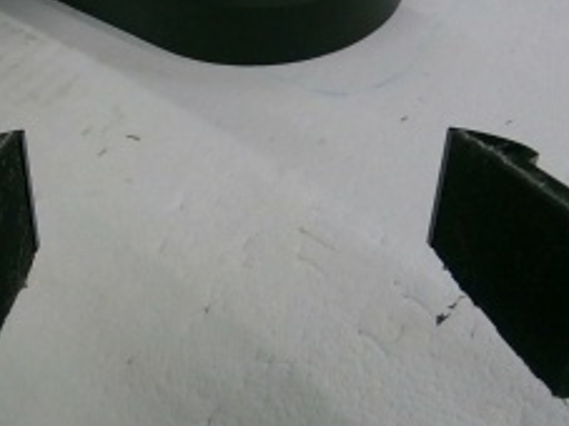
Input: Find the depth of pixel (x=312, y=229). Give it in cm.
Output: 18.7 cm from the camera.
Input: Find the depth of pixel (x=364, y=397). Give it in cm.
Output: 15.4 cm from the camera.
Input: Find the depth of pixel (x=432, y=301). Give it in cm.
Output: 17.3 cm from the camera.
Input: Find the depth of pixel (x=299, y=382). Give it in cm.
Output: 15.5 cm from the camera.
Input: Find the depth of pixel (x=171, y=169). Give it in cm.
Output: 20.0 cm from the camera.
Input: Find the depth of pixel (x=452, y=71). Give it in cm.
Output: 24.1 cm from the camera.
